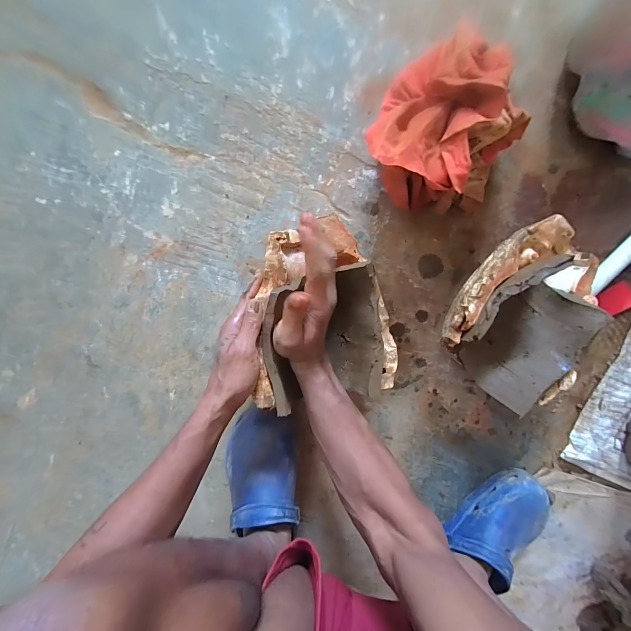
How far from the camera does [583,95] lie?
377 millimetres

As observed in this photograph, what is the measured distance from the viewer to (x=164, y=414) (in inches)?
18.76

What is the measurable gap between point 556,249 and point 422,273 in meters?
0.185

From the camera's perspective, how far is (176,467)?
1.003ft

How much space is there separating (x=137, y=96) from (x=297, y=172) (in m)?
0.232

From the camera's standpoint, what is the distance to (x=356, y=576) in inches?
20.71

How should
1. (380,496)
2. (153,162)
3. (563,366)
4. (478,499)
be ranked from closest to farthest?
(380,496) < (563,366) < (153,162) < (478,499)

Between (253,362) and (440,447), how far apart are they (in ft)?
1.204

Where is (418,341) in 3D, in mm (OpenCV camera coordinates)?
(162, 41, 476)

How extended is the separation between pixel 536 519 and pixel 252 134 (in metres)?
0.714

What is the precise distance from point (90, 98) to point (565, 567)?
1.062 m

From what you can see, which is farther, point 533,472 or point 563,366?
point 533,472

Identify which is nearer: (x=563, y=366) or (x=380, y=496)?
(x=380, y=496)

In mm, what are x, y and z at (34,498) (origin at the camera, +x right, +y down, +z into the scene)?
(-463, 302, 498)

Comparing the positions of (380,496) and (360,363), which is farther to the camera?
(360,363)

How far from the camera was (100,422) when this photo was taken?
47.8cm

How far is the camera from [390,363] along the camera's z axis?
0.390m

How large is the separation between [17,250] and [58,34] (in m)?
0.286

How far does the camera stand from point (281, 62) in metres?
0.403

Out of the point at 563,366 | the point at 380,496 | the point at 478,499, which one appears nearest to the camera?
the point at 380,496

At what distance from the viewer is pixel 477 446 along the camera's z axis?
0.506 metres

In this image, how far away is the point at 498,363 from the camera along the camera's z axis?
1.403 feet

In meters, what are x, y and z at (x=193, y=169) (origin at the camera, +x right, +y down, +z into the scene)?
(-0.173, -0.208, 0.429)
